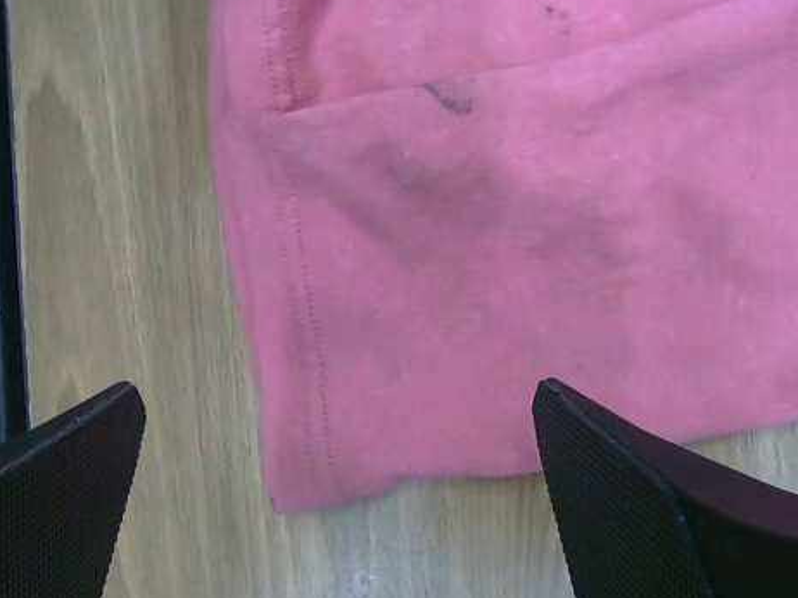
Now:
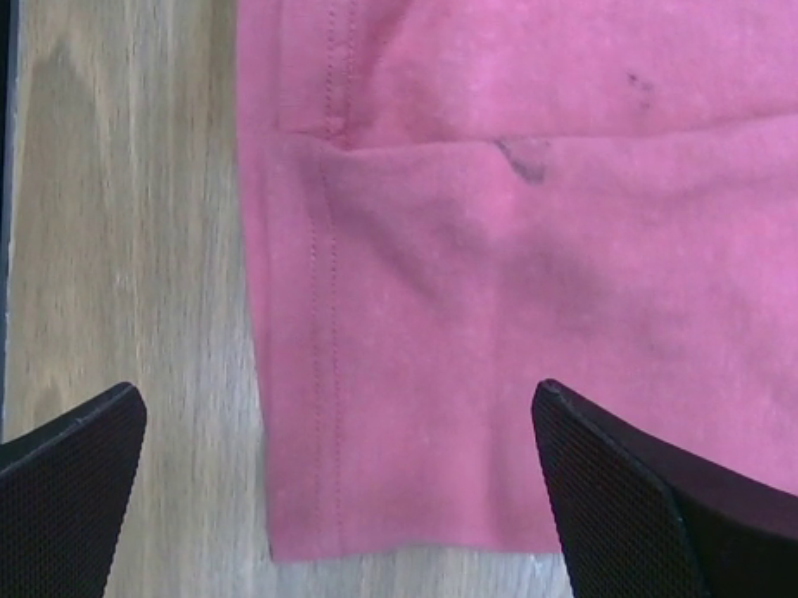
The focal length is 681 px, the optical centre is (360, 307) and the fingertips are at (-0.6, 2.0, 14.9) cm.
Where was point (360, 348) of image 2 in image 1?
[332, 300]
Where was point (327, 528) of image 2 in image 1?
[322, 476]
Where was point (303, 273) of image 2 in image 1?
[273, 239]
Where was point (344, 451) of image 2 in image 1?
[330, 400]
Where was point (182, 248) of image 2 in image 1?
[168, 237]
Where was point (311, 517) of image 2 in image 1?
[306, 467]
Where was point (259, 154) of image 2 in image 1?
[221, 138]
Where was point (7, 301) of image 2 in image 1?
[24, 310]
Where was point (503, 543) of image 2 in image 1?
[497, 473]
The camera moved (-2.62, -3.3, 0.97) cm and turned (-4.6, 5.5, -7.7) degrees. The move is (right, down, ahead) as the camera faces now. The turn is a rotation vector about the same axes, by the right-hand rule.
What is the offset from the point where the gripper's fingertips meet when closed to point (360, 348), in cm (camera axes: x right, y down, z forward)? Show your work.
Match in image 1: (332, 300)
Lens distortion: small
With the camera's turn undone = (332, 300) rotated by (4.6, -5.5, 7.7) degrees = (271, 237)
Disparity in y = 237 - 348 = -111 px
Pixels from centre = 237 - 307 = -70 px
Depth = (focal length × move down - pixels from centre × move ahead) / disparity = (681 × (-3.3) - (-70) × 0.97) / (-111) = (-2247.3 - (-67.9)) / (-111) = -2179.4 / (-111) = 19.6 cm
Right of the camera = (x - centre x) × depth / focal length = (360 - 360) × 19.6 / 681 = 0.0 cm
Down from the camera = (y - centre y) × depth / focal length = (348 - 307) × 19.6 / 681 = 1.2 cm
From the fingertips = (right, down, depth) - fingertips = (0.0, 1.2, 19.6) - (-0.6, 2.0, 14.9) = (0.6, -0.8, 4.7) cm
Would the fingertips close on that exact spot? no
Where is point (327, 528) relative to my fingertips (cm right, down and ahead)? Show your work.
Match in image 1: (322, 476)
Lens distortion: small
With the camera's turn undone = (322, 476) rotated by (4.6, -5.5, 7.7) degrees = (239, 410)
Disparity in y = 410 - 528 = -118 px
Pixels from centre = 410 - 307 = 103 px
Depth = (focal length × move down - pixels from centre × move ahead) / disparity = (681 × (-3.3) - 103 × 0.97) / (-118) = (-2247.3 - 99.91) / (-118) = -2347.21 / (-118) = 19.9 cm
Right of the camera = (x - centre x) × depth / focal length = (327 - 360) × 19.9 / 681 = -1.0 cm
Down from the camera = (y - centre y) × depth / focal length = (528 - 307) × 19.9 / 681 = 6.5 cm
From the fingertips = (right, down, depth) - fingertips = (-1.0, 6.5, 19.9) - (-0.6, 2.0, 14.9) = (-0.4, 4.5, 5.0) cm
Would the fingertips close on that exact spot? no
